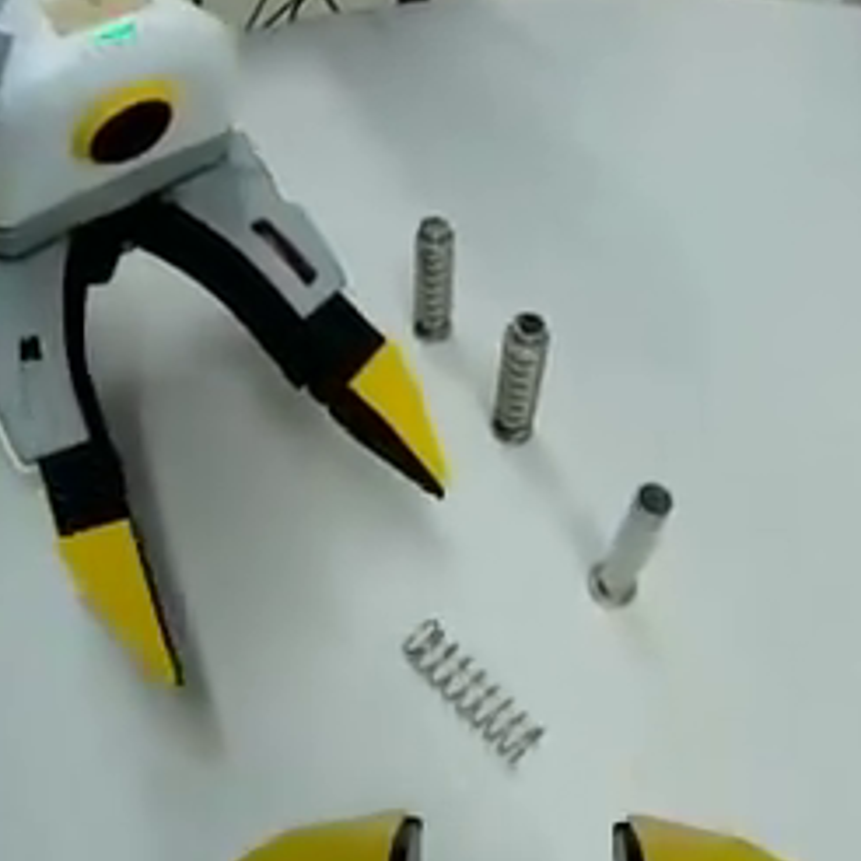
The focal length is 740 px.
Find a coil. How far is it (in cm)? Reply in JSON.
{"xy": [439, 243], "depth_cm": 26.9}
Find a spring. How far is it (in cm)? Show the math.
Position in the image: (439, 659)
Endpoints: (412, 634), (528, 750)
Apparent span = √((528 − 412)² + (750 − 634)²) = 164 px
Physical span ≈ 5.3 cm
Distance from the camera = focal length × physical span / apparent span = 740 × 5.3 / 164 = 23.9 cm
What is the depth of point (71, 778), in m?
0.203
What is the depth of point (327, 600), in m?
0.247
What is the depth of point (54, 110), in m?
0.123
